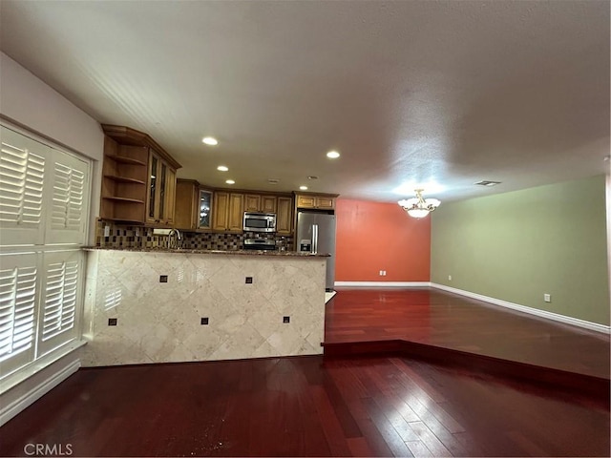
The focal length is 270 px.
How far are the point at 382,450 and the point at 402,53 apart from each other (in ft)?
7.55

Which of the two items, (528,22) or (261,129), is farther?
(261,129)

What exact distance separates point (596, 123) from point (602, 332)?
3.08m

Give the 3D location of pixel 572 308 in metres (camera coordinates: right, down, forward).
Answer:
(3.98, 1.19, 3.95)

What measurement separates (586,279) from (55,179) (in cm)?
637

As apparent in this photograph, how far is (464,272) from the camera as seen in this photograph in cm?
595

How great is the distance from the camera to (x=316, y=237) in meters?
5.80

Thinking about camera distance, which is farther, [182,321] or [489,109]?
[182,321]

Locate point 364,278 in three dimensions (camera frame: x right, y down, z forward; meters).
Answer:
(1.48, 1.24, 6.67)

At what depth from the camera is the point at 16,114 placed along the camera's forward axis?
5.66ft

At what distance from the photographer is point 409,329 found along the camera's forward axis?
3.46m

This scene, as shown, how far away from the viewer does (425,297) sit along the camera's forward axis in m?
5.61

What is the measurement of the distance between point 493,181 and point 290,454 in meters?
4.57

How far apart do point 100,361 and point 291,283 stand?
1967 millimetres

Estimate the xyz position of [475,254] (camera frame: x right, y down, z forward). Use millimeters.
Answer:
(3647, 541, 5676)

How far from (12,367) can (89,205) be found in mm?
1406

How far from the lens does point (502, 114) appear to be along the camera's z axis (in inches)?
82.8

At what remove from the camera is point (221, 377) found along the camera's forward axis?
7.94 ft

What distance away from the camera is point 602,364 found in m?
2.62

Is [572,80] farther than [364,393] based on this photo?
No

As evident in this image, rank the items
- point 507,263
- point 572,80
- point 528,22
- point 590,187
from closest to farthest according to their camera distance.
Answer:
point 528,22 < point 572,80 < point 590,187 < point 507,263

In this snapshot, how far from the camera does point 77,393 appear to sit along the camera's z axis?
2.09 metres

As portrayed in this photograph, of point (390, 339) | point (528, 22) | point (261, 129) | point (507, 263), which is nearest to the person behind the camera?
point (528, 22)
